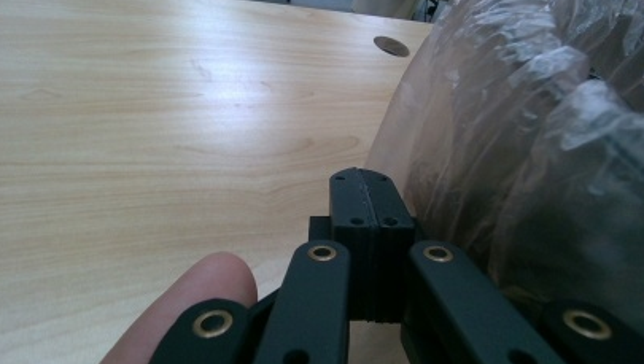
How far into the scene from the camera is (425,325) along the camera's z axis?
71 millimetres

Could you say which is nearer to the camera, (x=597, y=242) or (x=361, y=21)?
(x=597, y=242)

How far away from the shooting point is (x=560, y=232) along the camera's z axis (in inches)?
2.74

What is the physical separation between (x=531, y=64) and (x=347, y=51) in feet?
1.071

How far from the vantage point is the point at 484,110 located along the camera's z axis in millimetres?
91

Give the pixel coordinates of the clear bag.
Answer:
(530, 131)

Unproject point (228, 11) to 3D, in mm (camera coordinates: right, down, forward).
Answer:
(-103, -186, 376)

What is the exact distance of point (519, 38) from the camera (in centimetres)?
9.5

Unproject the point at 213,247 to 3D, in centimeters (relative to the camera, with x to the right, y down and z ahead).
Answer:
(-6.0, 3.6, 19.3)

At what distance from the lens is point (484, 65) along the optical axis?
3.83 inches

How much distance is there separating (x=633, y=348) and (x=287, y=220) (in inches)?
7.09

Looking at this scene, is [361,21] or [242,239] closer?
[242,239]

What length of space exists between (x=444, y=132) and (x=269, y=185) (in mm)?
145

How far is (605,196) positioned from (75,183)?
231 mm

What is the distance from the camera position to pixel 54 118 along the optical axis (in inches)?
8.64

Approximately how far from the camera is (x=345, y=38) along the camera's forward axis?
1.344ft

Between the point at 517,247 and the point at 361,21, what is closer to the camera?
the point at 517,247

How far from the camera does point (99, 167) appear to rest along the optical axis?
0.671 ft
